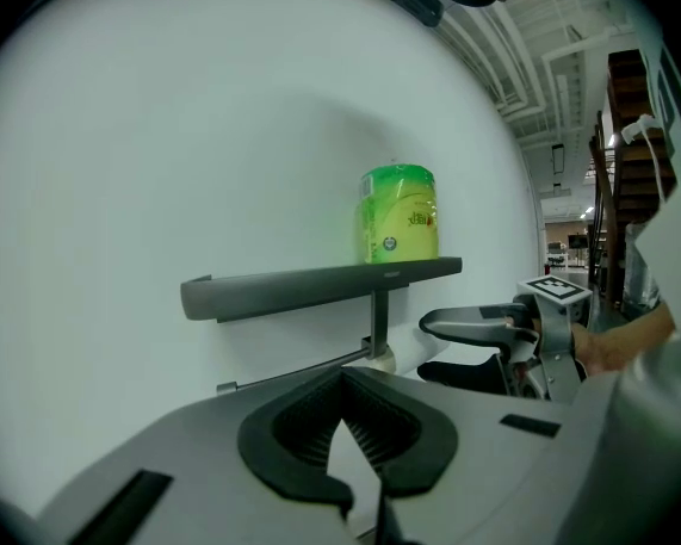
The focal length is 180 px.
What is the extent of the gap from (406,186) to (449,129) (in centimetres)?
42.5

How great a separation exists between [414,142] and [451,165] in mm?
140

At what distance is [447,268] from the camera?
18.7 centimetres

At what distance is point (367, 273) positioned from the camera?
129mm

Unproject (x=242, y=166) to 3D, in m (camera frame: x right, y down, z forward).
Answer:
(-0.104, -0.115, 0.165)

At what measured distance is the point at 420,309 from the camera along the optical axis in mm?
312

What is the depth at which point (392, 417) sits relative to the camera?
0.197 feet

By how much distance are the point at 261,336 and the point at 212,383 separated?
0.08 m

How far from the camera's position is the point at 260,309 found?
0.309 ft

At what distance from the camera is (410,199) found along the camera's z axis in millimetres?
168

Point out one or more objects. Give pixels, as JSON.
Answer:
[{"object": "wooden staircase", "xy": [630, 104]}]

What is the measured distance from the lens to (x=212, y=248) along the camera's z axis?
15.7cm

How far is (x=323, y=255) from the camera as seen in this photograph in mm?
216

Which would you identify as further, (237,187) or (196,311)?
(237,187)

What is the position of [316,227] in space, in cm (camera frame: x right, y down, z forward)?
(-2.8, -5.4, 21.0)

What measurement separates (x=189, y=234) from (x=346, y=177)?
19.8cm

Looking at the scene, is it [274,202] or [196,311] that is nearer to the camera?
[196,311]

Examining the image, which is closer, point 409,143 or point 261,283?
point 261,283
